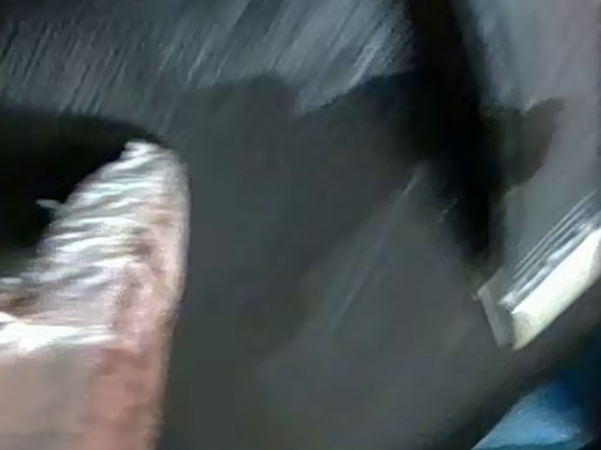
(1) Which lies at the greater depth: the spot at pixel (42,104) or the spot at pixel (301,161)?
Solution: spot at pixel (301,161)
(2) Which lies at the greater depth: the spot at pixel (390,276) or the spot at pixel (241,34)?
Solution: spot at pixel (390,276)
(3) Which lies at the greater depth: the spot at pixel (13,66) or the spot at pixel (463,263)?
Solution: spot at pixel (463,263)
